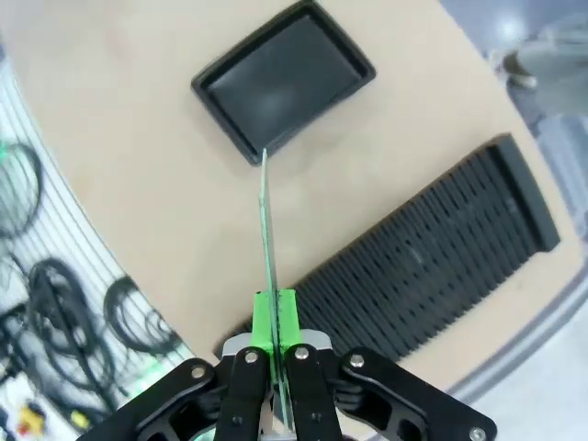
- Which one is farther, camera-wise: the point at x=179, y=298 or the point at x=512, y=17? Use a full sentence.
- Of the point at x=179, y=298 and the point at x=512, y=17, the more distant from the viewpoint is the point at x=512, y=17.
- In the actual world, the point at x=98, y=332 is how far from the point at x=429, y=335? (Unit: cm) Use a full sentence.
- The point at x=98, y=332 and the point at x=429, y=335 are 65.3 cm apart.
- For the log: distance between the point at x=550, y=199 and the point at x=512, y=17? (Unit: cm) Use a full sentence.
- Going straight from the point at x=550, y=199 to the point at x=512, y=17 covers 131.0 cm.
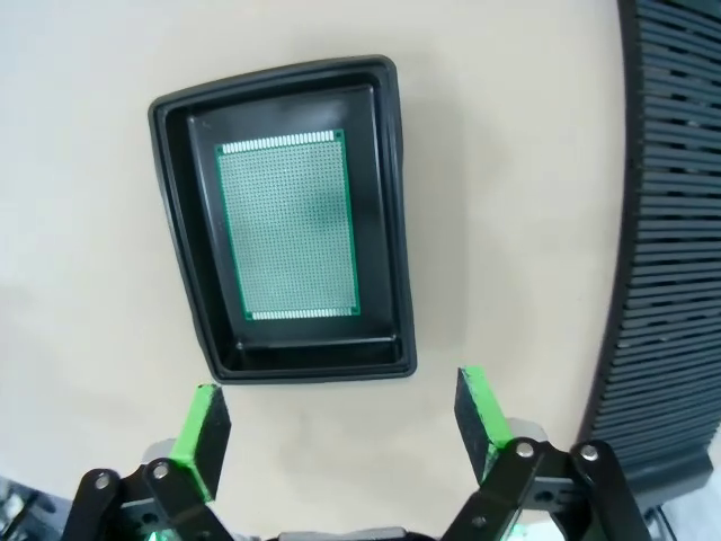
- Which one is farther, camera-wise: the point at x=43, y=414 or the point at x=303, y=40? Use a full sentence.
- Of the point at x=43, y=414 and the point at x=303, y=40, the more distant from the viewpoint is the point at x=43, y=414.
- In the actual world, the point at x=473, y=273 is how far from the point at x=43, y=414? (Unit: cm) Use a full sentence.
- The point at x=473, y=273 and the point at x=43, y=414 are 46.0 cm apart.
- For the log: distance between the point at x=632, y=267 and the point at x=303, y=40? (Unit: cm) Use a full sentence.
- Going straight from the point at x=632, y=267 to the point at x=303, y=40 covers 25.0 cm.
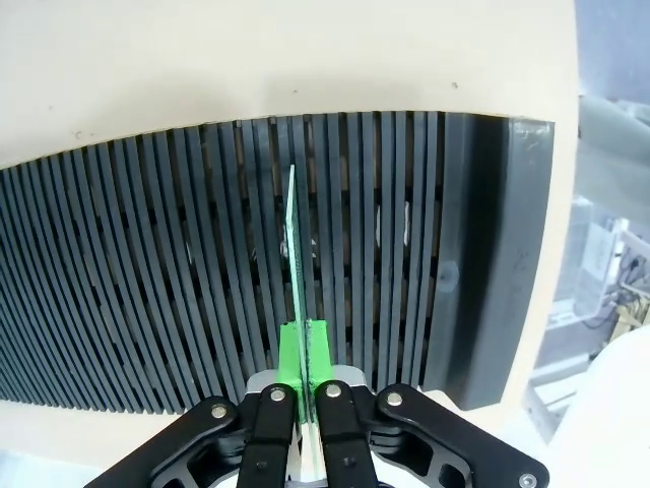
- Which one is farther, camera-wise: the point at x=515, y=54 or the point at x=90, y=53? Use a full sentence.
- Of the point at x=515, y=54 and the point at x=90, y=53, the more distant from the viewpoint is the point at x=515, y=54.
- In the actual world, the point at x=596, y=63 is how far from the point at x=515, y=54? (Unit: cm) Use a full sentence.
- The point at x=596, y=63 and the point at x=515, y=54 are 130.9 cm apart.
- For the log: distance between the point at x=43, y=112 and the point at x=615, y=239? (Unit: cm) Use a full sentence.
- Going straight from the point at x=43, y=112 to the point at x=615, y=239 covers 178.7 cm.
